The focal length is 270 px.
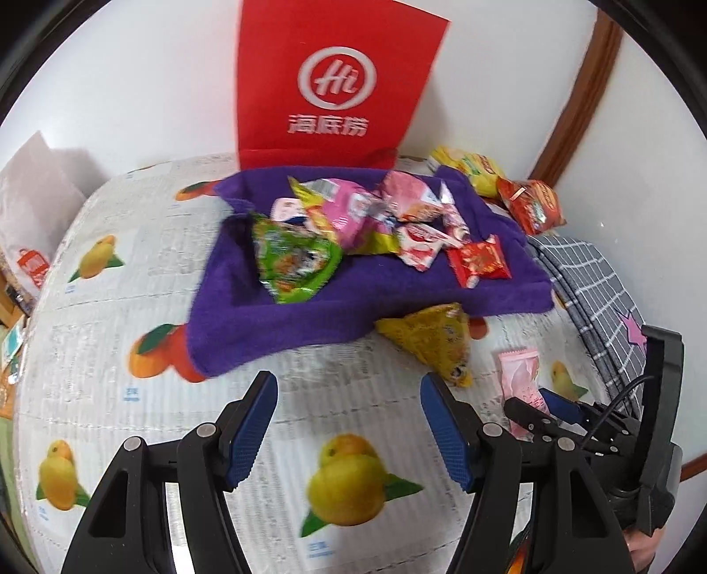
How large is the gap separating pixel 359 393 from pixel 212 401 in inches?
4.15

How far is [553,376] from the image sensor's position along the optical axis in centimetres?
22.3

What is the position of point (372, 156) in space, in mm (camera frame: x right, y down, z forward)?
(32, -209, 334)

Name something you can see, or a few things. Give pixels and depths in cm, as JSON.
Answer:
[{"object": "pink packet", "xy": [519, 380], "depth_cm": 19.4}]

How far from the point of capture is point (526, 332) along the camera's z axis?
0.825 feet

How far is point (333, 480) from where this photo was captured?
14.9 centimetres

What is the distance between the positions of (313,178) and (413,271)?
0.163 m

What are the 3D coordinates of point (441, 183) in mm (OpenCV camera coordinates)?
(119, -160, 310)

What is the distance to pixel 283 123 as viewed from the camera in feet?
0.856

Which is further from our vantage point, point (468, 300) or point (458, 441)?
point (468, 300)

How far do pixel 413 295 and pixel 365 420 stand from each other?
9.9 centimetres

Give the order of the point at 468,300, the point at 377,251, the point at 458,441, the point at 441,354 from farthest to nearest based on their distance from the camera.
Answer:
the point at 377,251, the point at 468,300, the point at 441,354, the point at 458,441

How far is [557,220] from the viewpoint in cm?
40.4

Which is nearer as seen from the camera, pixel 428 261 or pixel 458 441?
pixel 458 441

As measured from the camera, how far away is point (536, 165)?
0.518 m

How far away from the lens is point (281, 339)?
0.612 ft

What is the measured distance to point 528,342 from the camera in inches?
9.64

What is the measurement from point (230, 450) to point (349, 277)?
0.635 feet
